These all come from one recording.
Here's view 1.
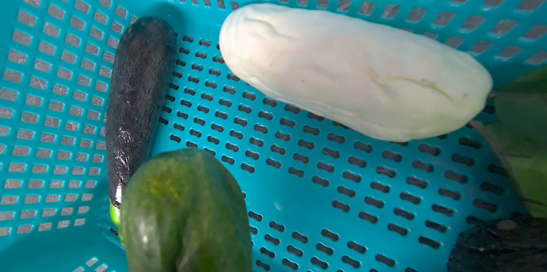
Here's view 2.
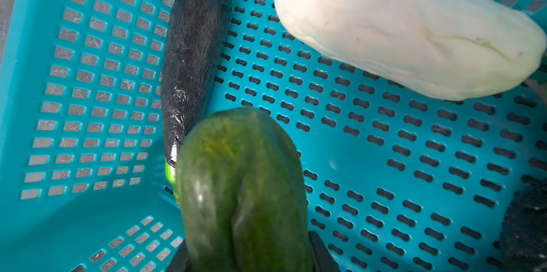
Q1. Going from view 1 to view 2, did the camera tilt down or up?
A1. Down.

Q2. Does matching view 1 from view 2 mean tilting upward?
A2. Yes.

